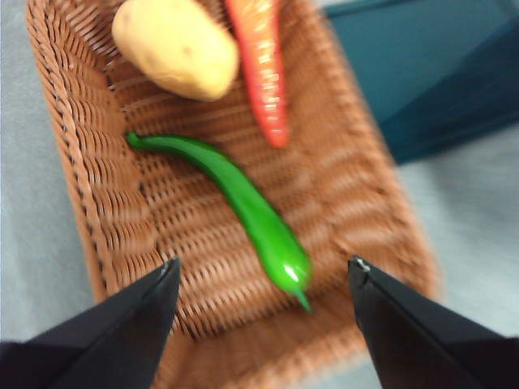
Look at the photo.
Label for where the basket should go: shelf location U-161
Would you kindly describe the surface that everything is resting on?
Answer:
It is a plain grey surface.
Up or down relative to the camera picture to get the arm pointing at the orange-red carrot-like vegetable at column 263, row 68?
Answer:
Up.
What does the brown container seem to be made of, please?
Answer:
It seems to be made of a woven material, like wicker.
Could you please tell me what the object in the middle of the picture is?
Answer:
It is a glossy green, elongated item that looks like a chili pepper.
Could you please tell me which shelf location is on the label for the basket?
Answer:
Shelf location U-161
